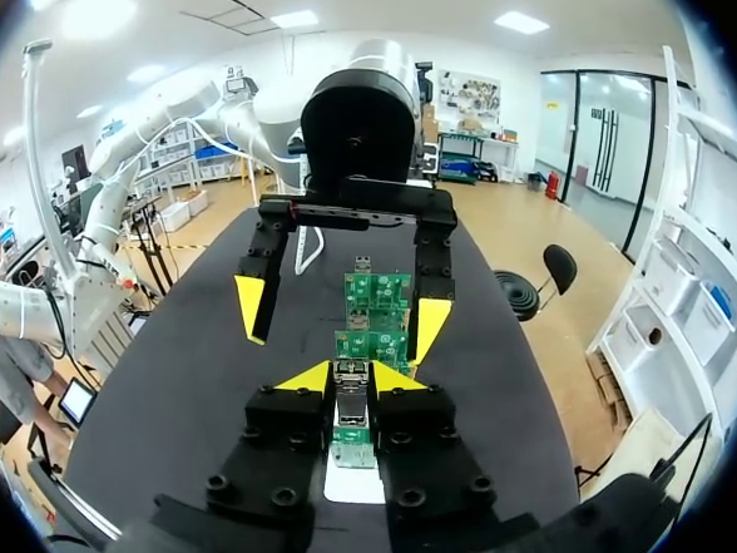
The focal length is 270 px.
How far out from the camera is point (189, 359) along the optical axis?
321 mm

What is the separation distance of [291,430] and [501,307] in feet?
1.452

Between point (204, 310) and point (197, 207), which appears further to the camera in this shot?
point (197, 207)

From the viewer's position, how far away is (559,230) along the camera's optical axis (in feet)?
7.827

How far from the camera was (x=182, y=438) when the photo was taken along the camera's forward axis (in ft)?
0.717

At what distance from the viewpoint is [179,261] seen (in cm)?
193.8

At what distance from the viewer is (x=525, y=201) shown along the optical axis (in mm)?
3040

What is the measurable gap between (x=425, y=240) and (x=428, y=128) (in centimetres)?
318.1

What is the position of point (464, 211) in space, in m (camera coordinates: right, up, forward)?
(1.023, 0.687, 2.627)

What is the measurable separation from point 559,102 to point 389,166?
472.3 centimetres

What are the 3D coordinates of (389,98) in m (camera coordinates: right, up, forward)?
(0.012, 0.094, 0.117)

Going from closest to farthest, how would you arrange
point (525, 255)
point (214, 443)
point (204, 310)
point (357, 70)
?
point (357, 70)
point (214, 443)
point (204, 310)
point (525, 255)

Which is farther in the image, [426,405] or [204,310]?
[204,310]

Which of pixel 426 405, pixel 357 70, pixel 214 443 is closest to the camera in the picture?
pixel 426 405

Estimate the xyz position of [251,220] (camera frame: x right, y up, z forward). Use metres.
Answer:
(-0.346, 0.166, 0.716)

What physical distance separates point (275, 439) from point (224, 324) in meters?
0.387

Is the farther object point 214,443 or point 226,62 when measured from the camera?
point 226,62

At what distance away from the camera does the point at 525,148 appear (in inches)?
137.86

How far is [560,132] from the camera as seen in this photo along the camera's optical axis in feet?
9.500

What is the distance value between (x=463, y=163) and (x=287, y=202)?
12.456ft

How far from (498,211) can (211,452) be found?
10.227 feet

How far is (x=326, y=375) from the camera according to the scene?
98 mm

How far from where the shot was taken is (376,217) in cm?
17.9
